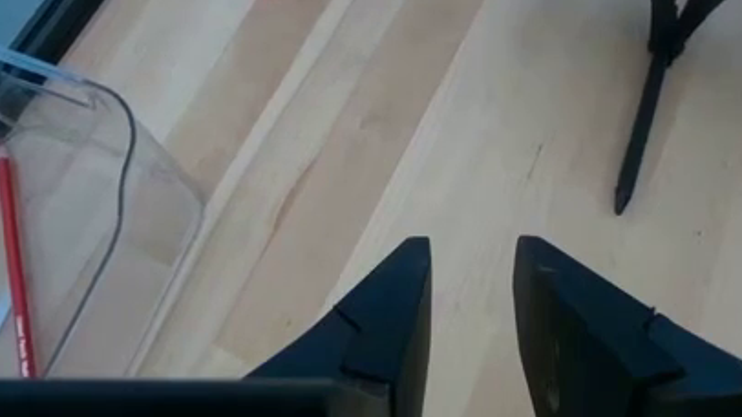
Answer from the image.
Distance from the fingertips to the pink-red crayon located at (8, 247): 13.9 in.
